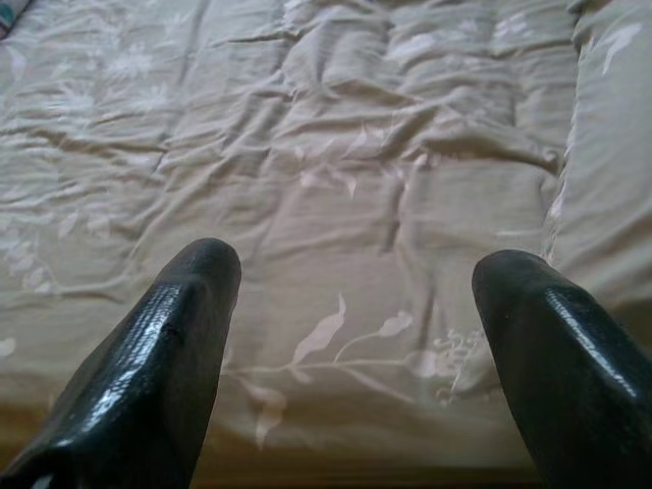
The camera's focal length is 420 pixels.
I'd like to know the distance between the wrinkled tan sheet @ (337, 182) and the spot at (514, 174).
Answer:
About 7.3 inches.
Less than 40 inches from the camera: is that where the wrinkled tan sheet @ (337, 182) is? Answer yes or no.
Answer:
Yes
distance from camera to the spot at (356, 90)?
Answer:
About 20.6 inches.
For this image, determine the depth of the spot at (195, 189).
Answer:
I'd estimate 18.7 inches.
For this image, determine the depth of the spot at (514, 174).
Answer:
16.6 inches or so.
Work out whether the spot at (520, 234) or the spot at (453, 433) is the more distant one.
Answer:
The spot at (520, 234) is farther.
Could you tell me how far apart the spot at (356, 90) and the spot at (520, 234) really are?
Answer:
Estimated: 10.9 inches.
